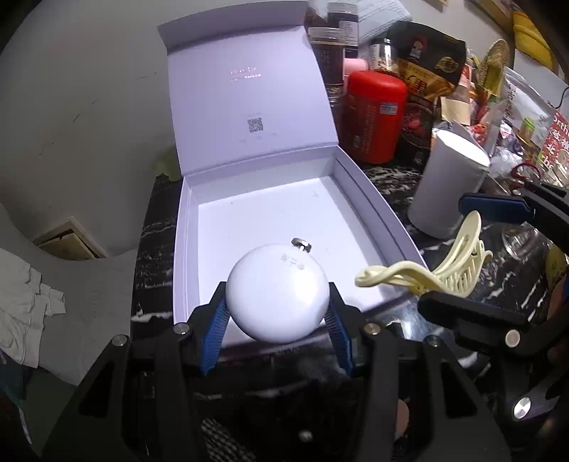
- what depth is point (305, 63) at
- 256mm
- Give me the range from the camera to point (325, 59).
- 258mm
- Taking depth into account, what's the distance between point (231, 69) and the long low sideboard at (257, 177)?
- not visible
